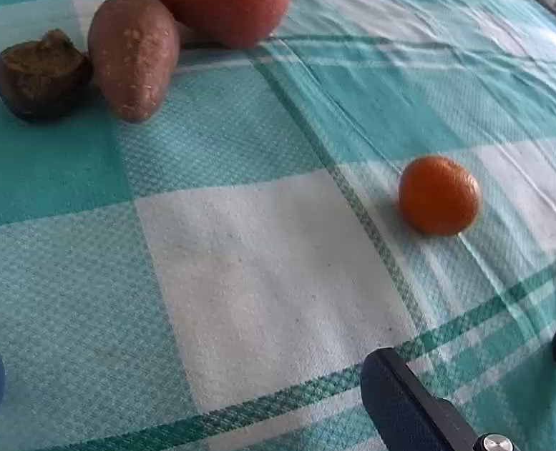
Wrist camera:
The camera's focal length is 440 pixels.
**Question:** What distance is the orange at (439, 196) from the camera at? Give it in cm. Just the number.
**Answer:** 15.9

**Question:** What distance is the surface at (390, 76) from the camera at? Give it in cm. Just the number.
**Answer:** 24.4

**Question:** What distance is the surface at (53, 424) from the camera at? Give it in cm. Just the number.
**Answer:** 9.6

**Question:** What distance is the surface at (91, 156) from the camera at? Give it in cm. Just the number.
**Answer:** 15.1

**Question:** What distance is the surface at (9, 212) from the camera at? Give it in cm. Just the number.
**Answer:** 12.8

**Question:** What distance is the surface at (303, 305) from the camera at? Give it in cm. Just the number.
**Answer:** 13.8

